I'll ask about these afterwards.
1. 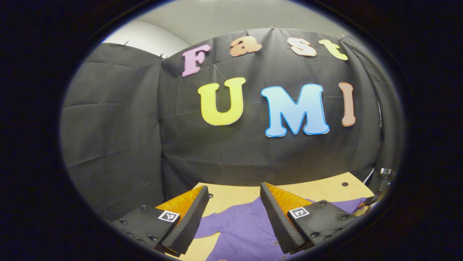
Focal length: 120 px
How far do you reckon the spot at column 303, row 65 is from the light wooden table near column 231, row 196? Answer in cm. approx. 107.3 cm
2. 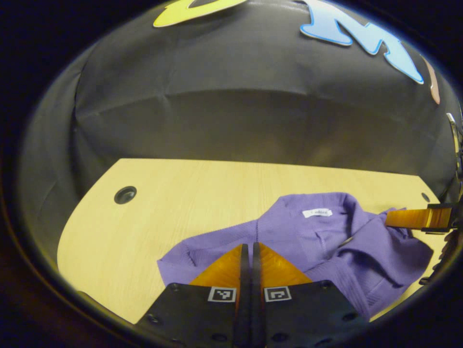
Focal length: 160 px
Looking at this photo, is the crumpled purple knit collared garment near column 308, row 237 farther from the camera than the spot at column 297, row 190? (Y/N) N
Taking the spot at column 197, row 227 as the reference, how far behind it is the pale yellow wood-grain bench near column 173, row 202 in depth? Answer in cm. approx. 4.4 cm
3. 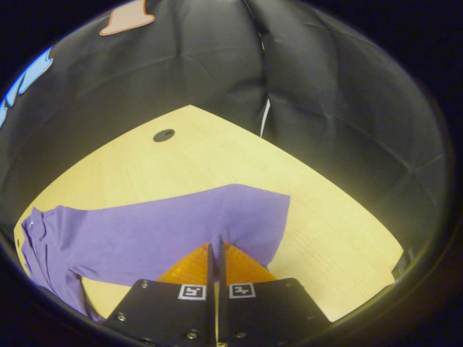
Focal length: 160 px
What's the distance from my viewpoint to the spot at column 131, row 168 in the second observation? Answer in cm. approx. 36.4 cm
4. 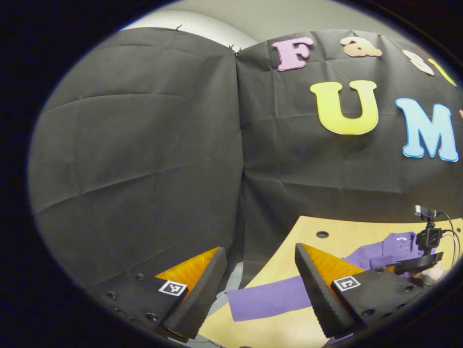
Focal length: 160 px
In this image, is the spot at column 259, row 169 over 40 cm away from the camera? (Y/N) Y
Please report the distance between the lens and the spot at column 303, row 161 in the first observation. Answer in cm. approx. 60.8 cm
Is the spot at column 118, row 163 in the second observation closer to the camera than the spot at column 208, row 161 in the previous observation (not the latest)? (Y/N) N
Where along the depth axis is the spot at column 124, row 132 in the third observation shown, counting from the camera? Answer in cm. approx. 38.9 cm
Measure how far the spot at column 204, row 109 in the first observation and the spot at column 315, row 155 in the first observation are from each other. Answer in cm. approx. 85.0 cm
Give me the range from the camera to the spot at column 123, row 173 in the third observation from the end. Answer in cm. approx. 34.6 cm
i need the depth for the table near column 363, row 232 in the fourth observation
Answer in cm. approx. 46.3 cm
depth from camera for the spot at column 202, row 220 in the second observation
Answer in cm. approx. 23.0 cm
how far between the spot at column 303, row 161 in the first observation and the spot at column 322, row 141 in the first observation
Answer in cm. approx. 19.1 cm
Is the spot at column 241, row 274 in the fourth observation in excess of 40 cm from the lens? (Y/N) Y
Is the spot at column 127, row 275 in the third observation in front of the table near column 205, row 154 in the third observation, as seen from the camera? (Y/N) Y
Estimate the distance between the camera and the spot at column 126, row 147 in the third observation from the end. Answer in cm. approx. 41.1 cm
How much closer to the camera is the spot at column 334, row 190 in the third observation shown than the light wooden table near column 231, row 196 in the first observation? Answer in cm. 43.0 cm
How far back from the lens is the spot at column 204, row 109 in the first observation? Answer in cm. approx. 81.9 cm
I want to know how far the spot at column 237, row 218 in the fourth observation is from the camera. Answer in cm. approx. 104.6 cm
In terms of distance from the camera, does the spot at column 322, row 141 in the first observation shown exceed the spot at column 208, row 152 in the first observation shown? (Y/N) N
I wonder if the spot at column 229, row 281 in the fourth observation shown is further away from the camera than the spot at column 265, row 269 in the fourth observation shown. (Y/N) Y
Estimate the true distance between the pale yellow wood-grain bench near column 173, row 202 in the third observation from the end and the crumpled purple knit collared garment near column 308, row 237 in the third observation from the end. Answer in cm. approx. 23.0 cm
